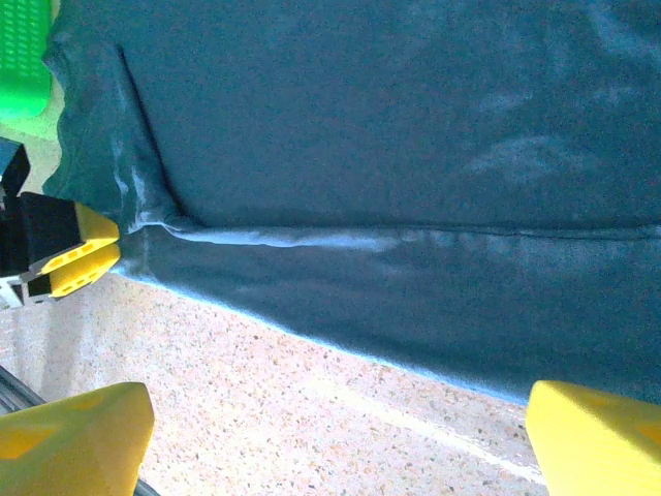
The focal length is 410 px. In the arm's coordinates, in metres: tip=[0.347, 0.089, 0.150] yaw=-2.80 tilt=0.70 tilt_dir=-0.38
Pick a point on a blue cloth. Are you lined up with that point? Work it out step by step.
Blue cloth: at (411, 183)
Spot straight below the gripper: (479, 313)
Gap right in the picture ~ -0.036 m
Gap up in the picture ~ 0.070 m
Picture right, in the arm's axes = (cos(yaw), sin(yaw)) = (cos(-2.80), sin(-2.80)) = (-0.942, -0.335)
Picture up, in the arm's axes = (-sin(yaw), cos(yaw)) = (0.335, -0.942)
Move = gap right * picture right + gap up * picture up = -0.036 * (-0.942, -0.335) + 0.070 * (0.335, -0.942) = (0.057, -0.054) m
Goal = tip + move = (0.347, 0.089) + (0.057, -0.054) = (0.404, 0.035) m
Distance to move = sqrt(0.057**2 + (-0.054)**2) = 0.079 m
Lined up (within 0.02 m)? 0.079 >= 0.02, so no
